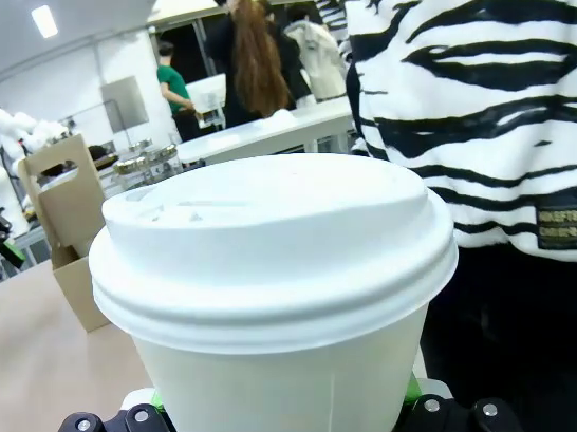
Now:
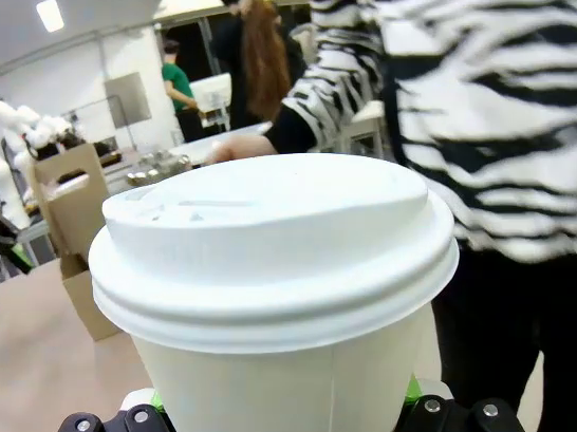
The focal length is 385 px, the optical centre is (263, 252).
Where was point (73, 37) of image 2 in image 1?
[68, 43]
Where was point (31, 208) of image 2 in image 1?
[30, 214]
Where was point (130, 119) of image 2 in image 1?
[127, 123]
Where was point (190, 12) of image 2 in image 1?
[184, 14]
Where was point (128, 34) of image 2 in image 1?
[123, 38]
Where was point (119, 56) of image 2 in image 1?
[115, 60]
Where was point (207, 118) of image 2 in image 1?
[204, 119]
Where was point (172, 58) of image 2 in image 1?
[167, 60]
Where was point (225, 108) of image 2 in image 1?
[221, 108]
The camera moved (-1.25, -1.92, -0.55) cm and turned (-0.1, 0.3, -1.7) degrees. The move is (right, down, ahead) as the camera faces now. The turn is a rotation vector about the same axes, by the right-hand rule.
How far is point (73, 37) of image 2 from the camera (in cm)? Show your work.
Same point in image 1: (68, 43)
Lens distortion: too large to triangulate
Depth by eye ≈ 484.1 cm
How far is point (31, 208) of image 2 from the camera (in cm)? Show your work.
Same point in image 1: (30, 214)
Lens distortion: too large to triangulate
Depth by eye ≈ 214.0 cm
